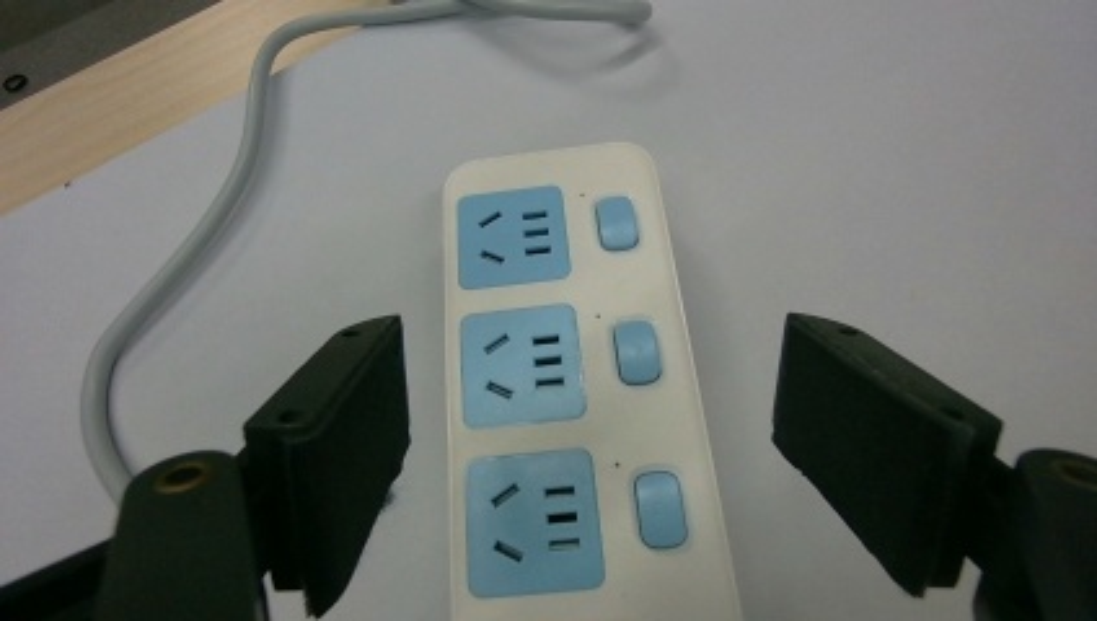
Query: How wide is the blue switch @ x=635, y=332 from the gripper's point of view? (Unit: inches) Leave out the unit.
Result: 0.5
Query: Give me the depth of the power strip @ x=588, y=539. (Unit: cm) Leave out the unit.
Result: 14.1
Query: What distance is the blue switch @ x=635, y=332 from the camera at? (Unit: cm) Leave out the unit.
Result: 16.1
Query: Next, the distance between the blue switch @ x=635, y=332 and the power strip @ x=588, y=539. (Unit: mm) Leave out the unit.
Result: 57
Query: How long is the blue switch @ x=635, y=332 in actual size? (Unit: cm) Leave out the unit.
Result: 1.8
